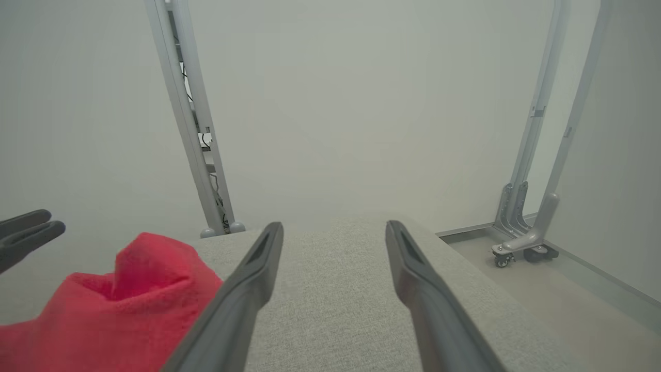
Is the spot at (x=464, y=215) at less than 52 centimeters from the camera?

Nope

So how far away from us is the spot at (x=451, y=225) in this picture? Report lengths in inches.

Around 34.9 inches.

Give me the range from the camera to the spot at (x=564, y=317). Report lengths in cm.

59.8 centimeters from the camera.

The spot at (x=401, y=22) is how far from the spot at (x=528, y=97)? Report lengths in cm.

The distance is about 46.7 centimeters.

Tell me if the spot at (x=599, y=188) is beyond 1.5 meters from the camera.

Nope

